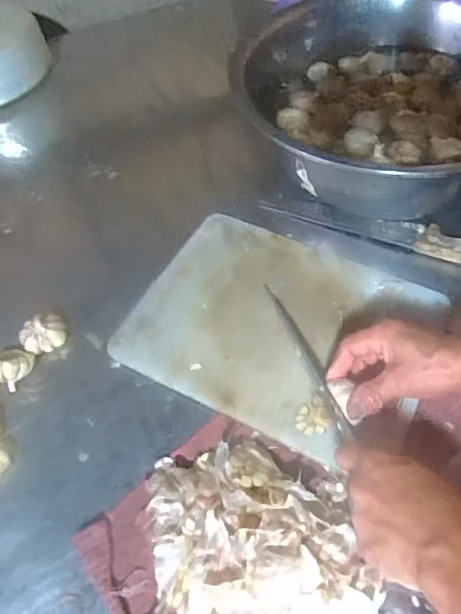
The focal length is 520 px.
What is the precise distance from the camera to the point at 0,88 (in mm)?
902

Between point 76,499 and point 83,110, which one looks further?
point 83,110

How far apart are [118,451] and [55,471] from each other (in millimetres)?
62

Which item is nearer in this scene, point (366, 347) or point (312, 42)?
point (366, 347)

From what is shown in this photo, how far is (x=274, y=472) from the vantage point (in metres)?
0.523

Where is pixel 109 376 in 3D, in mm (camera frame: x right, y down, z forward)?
(-129, 71, 627)

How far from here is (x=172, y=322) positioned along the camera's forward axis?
0.636 m

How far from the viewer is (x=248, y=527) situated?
479 mm

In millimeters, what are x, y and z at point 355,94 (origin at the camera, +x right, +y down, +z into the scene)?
(193, -328, 739)

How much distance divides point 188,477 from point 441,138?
52.4cm

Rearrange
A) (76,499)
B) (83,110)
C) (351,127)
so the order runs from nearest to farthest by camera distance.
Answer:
(76,499)
(351,127)
(83,110)

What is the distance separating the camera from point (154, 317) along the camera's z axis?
0.641 meters

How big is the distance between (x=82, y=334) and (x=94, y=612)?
286mm

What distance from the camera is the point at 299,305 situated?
2.040 ft

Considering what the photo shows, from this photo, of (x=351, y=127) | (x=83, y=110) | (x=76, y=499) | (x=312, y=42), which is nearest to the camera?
(x=76, y=499)

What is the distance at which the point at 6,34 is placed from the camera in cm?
93.7

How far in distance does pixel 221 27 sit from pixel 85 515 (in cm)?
97.3

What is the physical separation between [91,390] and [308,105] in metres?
0.487

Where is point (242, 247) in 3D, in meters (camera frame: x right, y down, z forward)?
(0.019, -0.082, 0.672)

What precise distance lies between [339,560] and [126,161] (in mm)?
618

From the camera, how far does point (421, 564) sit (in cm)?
37.8

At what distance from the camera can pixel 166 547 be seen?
51.4 centimetres

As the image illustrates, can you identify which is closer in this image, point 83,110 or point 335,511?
point 335,511
